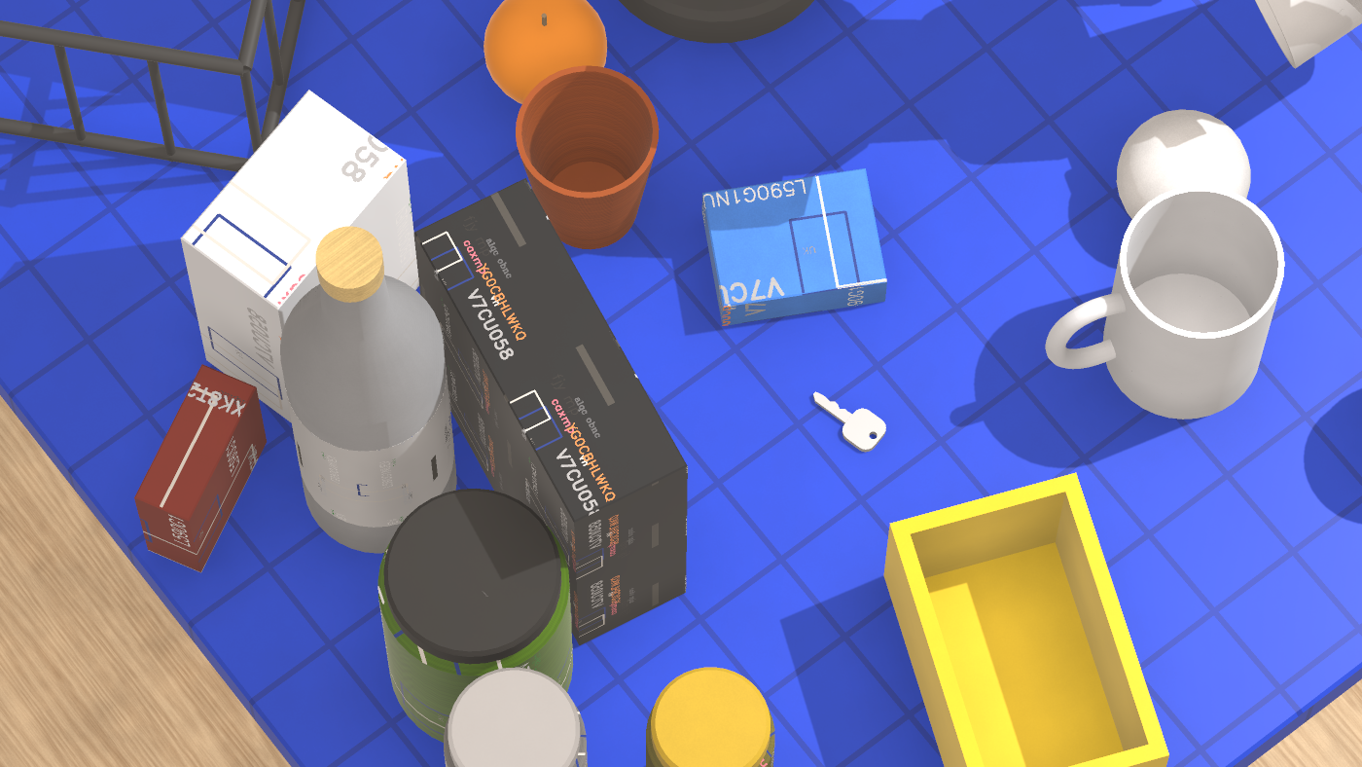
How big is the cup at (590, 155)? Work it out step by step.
Actual size ~ 7.0 cm
Endpoints: (528, 178), (658, 131)
Size in pixels = sqrt((658 - 528)**2 + (178 - 131)**2) = 138 px
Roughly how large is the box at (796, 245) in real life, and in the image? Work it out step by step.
Actual size ~ 8.4 cm
Endpoints: (710, 259), (877, 234)
Size in pixels = sqrt((877 - 710)**2 + (259 - 234)**2) = 169 px
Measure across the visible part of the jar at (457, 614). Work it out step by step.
Actual size ~ 8.8 cm
Endpoints: (382, 626), (569, 598)
Size in pixels = sqrt((569 - 382)**2 + (626 - 598)**2) = 189 px
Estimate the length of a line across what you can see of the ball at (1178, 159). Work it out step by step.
Actual size ~ 6.3 cm
Endpoints: (1117, 170), (1243, 148)
Size in pixels = sqrt((1243 - 1117)**2 + (170 - 148)**2) = 128 px
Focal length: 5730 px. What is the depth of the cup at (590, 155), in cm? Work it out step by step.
Depth = focal length * actual size / size in pixels = 5730 * 7.0 / 138 = 290.7 cm
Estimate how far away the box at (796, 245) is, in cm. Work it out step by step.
Depth = focal length * actual size / size in pixels = 5730 * 8.4 / 169 = 284.8 cm
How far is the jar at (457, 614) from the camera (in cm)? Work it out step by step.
Depth = focal length * actual size / size in pixels = 5730 * 8.8 / 189 = 266.8 cm
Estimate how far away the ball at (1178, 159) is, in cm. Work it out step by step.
Depth = focal length * actual size / size in pixels = 5730 * 6.3 / 128 = 282.0 cm
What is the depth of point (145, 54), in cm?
277.0
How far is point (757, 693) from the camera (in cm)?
266.2
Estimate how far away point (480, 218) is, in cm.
268.3
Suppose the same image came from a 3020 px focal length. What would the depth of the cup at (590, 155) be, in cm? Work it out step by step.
Depth = focal length * actual size / size in pixels = 3020 * 7.0 / 138 = 153.2 cm
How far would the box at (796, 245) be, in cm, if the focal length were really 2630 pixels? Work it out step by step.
Depth = focal length * actual size / size in pixels = 2630 * 8.4 / 169 = 130.7 cm
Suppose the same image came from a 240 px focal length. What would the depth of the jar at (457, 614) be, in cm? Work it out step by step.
Depth = focal length * actual size / size in pixels = 240 * 8.8 / 189 = 11.2 cm
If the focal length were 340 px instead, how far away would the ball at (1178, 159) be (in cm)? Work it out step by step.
Depth = focal length * actual size / size in pixels = 340 * 6.3 / 128 = 16.7 cm
